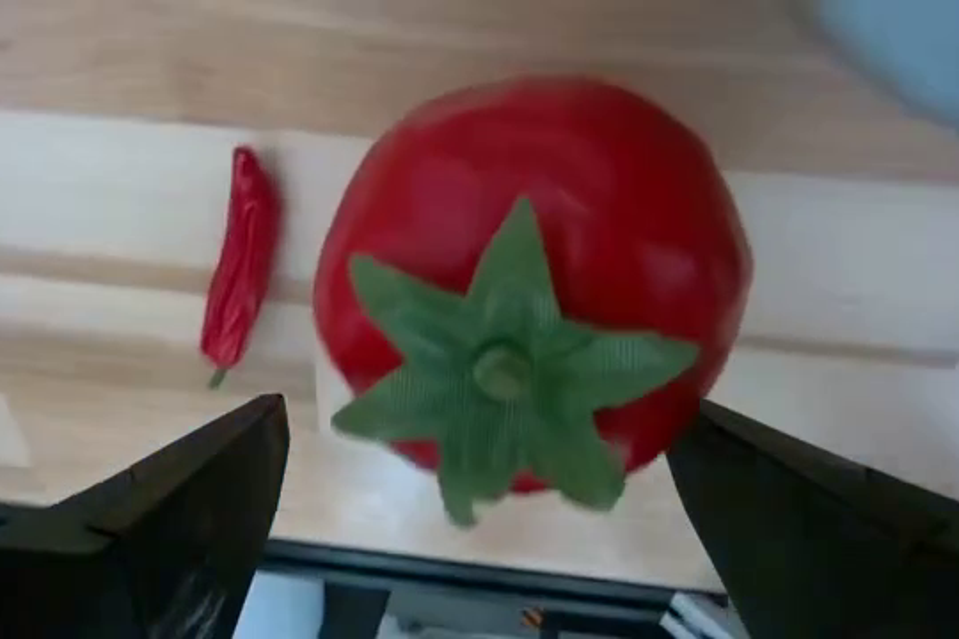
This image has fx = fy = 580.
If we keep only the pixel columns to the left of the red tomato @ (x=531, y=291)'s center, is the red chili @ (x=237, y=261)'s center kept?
Yes

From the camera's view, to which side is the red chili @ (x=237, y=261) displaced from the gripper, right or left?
Left

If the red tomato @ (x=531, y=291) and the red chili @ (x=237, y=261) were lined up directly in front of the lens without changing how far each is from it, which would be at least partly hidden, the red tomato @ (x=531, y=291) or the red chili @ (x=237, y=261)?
The red chili

